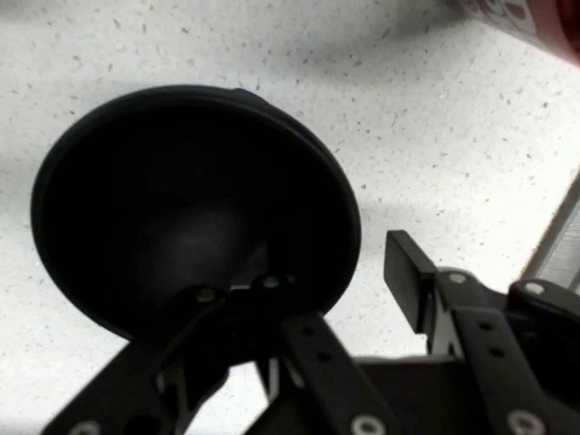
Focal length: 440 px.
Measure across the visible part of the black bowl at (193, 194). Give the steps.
True span ≈ 11.6 cm
Edge pixels: (33, 227), (348, 185)
Span in the image = sqrt((348 - 33)^2 + (227 - 185)^2) = 318 px
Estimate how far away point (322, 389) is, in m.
0.078
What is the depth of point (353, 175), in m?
0.218
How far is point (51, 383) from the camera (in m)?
0.313
